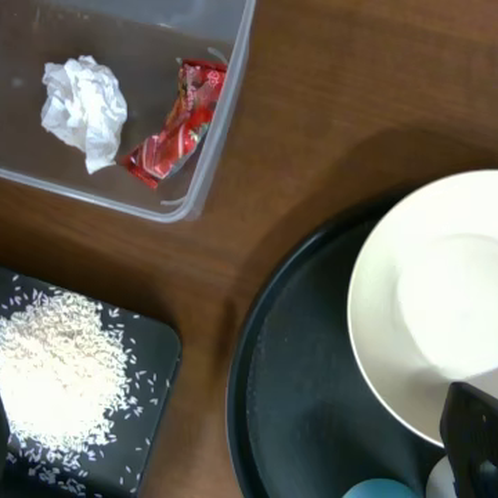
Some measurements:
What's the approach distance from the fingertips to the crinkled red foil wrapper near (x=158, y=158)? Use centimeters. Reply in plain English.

The approach depth from the fingertips to the crinkled red foil wrapper near (x=158, y=158) is about 29.4 cm.

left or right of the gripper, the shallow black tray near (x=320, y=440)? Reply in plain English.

With the gripper as reference, the shallow black tray near (x=320, y=440) sits to the right.

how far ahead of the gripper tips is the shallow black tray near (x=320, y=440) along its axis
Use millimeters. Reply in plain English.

The shallow black tray near (x=320, y=440) lies ahead of the gripper tips, along the gripper axis, by 193 mm.

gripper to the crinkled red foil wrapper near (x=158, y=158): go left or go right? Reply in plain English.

Relative to my fingers, the crinkled red foil wrapper near (x=158, y=158) is on my left.

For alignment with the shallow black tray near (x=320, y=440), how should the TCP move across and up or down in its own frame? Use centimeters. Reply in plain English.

Aligning the claw with the shallow black tray near (x=320, y=440) in the gripper frame takes 7.6 cm right and 23.1 cm down.

